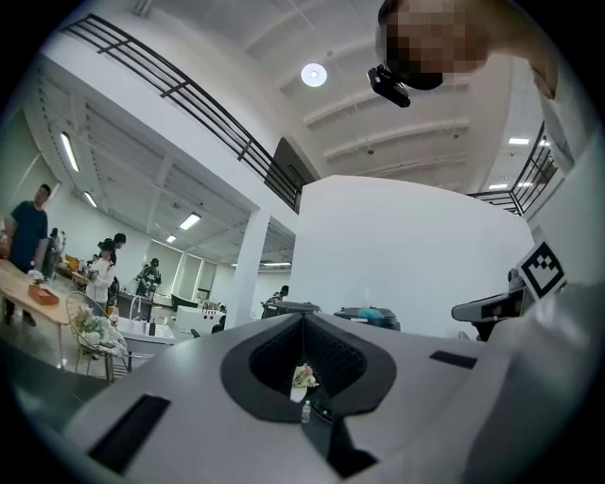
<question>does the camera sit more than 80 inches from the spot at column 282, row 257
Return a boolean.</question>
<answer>true</answer>
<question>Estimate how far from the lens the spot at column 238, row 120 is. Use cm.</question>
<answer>approximately 211.3 centimetres</answer>
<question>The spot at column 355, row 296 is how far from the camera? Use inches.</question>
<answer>approximately 73.1 inches</answer>
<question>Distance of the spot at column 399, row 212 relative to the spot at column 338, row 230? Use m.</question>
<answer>approximately 1.032 metres</answer>
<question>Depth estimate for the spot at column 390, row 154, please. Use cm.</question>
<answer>approximately 442.9 centimetres</answer>
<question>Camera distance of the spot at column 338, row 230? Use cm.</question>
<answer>approximately 240.4 centimetres</answer>
